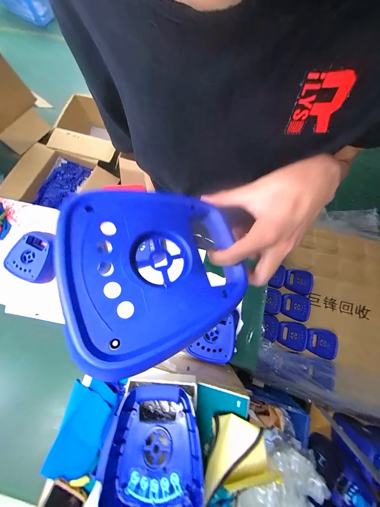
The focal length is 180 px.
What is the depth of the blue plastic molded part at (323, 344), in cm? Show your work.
Edge pixels: (306, 344), (338, 344)
True size ≈ 20.2 cm
Size in the image = 338 − 306 = 32 px
Distance from the camera = focal length × true size ÷ size in the image = 180 × 20.2 ÷ 32 = 113.6 cm
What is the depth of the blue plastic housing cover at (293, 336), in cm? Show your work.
Edge pixels: (277, 336), (307, 336)
True size ≈ 19.5 cm
Size in the image = 307 − 277 = 30 px
Distance from the camera = focal length × true size ÷ size in the image = 180 × 19.5 ÷ 30 = 117.0 cm
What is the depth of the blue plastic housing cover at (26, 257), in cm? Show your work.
Edge pixels: (32, 231), (32, 283)
True size ≈ 18.7 cm
Size in the image = 283 − 231 = 52 px
Distance from the camera = focal length × true size ÷ size in the image = 180 × 18.7 ÷ 52 = 64.7 cm
